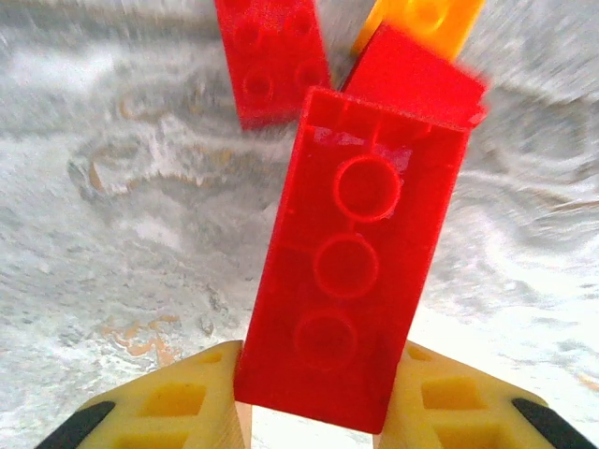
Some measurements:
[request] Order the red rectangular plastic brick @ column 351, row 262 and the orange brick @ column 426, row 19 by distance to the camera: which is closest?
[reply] red rectangular plastic brick
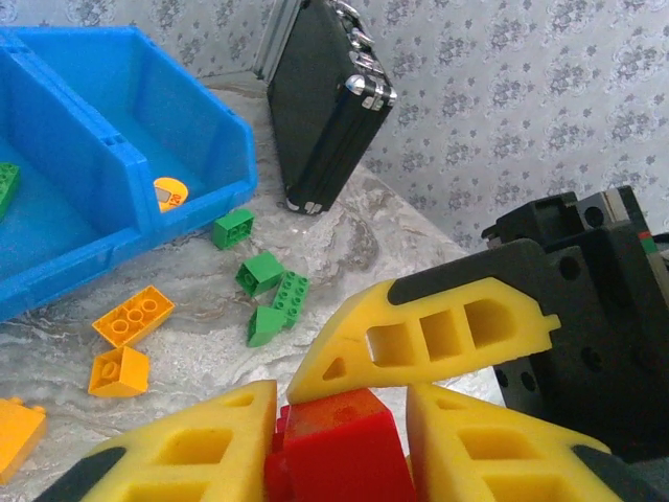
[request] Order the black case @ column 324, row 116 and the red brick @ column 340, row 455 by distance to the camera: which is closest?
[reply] red brick
